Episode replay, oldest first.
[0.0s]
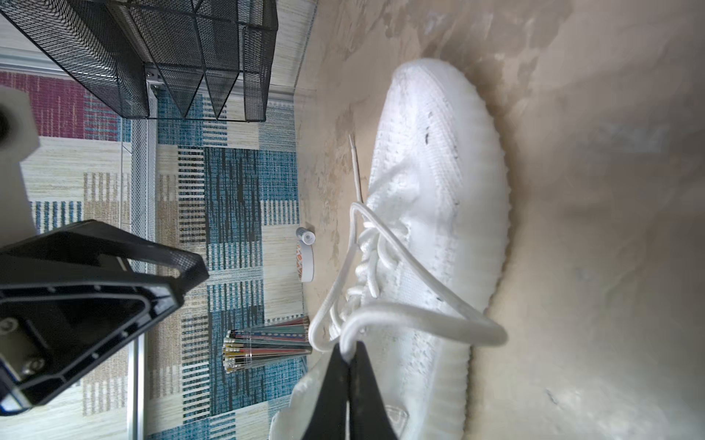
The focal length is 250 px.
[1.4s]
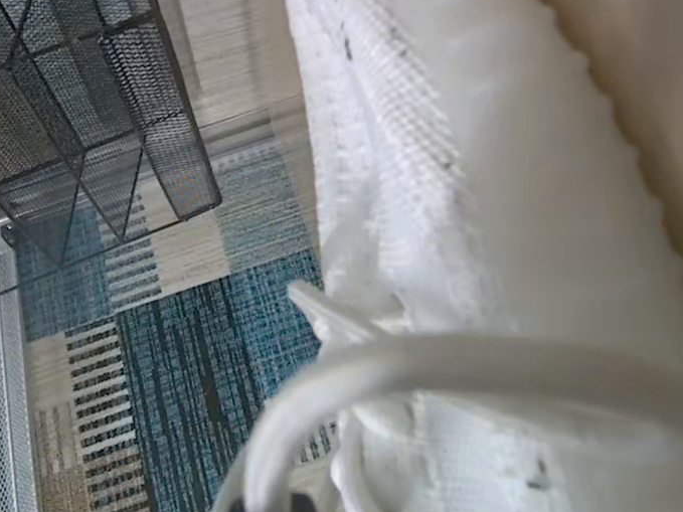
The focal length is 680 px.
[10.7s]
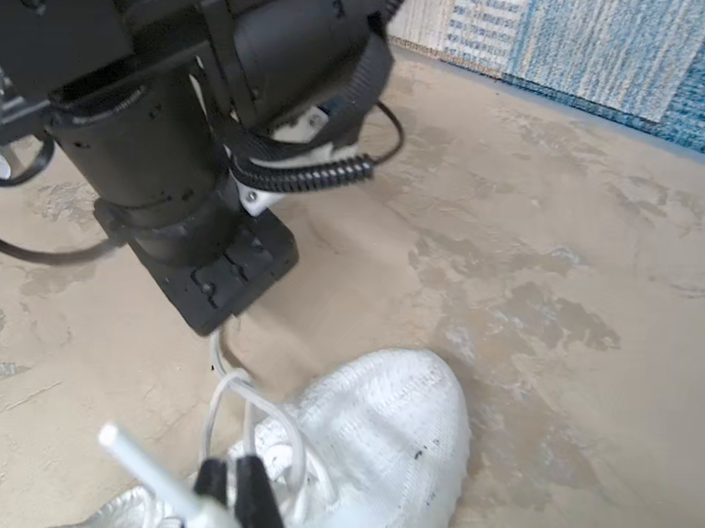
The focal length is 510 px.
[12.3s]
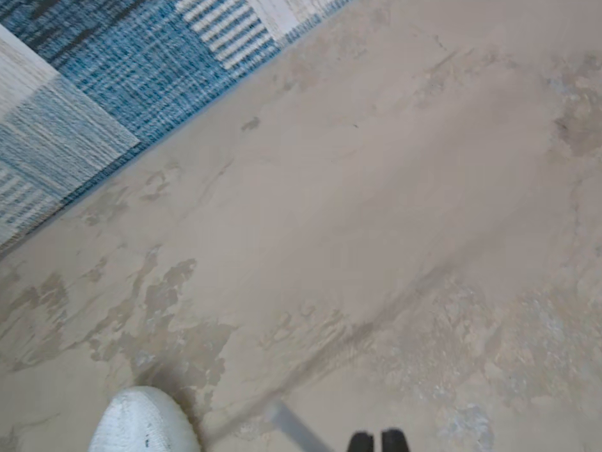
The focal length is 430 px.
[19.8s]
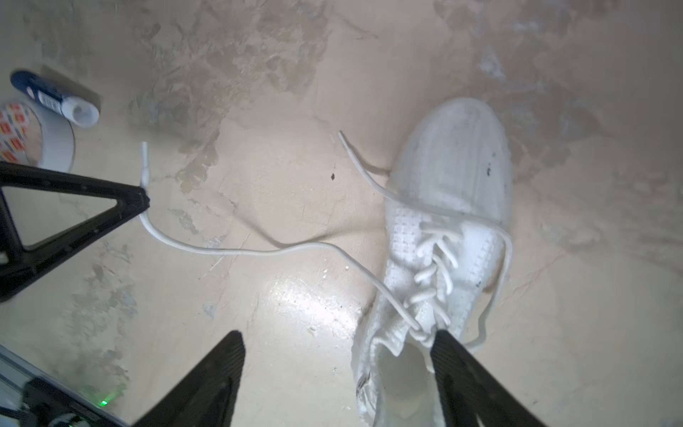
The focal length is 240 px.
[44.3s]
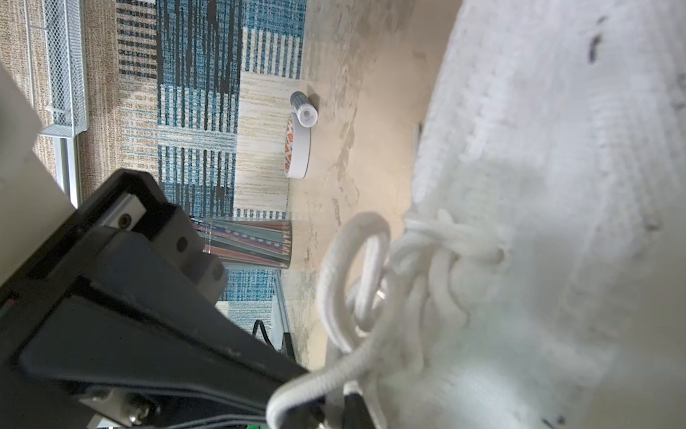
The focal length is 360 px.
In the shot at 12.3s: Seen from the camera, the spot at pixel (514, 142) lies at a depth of 31.8 cm.
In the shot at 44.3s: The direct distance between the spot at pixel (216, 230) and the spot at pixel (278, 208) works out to 19.5 cm.
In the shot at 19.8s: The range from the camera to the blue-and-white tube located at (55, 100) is 25.2 cm.
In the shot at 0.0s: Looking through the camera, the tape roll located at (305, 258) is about 53.6 cm away.
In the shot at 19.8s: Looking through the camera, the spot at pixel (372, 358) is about 15.7 cm away.
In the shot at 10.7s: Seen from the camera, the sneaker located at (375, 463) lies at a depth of 27.0 cm.
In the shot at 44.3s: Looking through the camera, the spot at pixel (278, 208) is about 76.2 cm away.
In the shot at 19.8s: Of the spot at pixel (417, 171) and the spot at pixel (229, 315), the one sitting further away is the spot at pixel (229, 315).
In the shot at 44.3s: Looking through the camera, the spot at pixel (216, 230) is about 58.5 cm away.
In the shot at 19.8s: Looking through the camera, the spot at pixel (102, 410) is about 30.3 cm away.
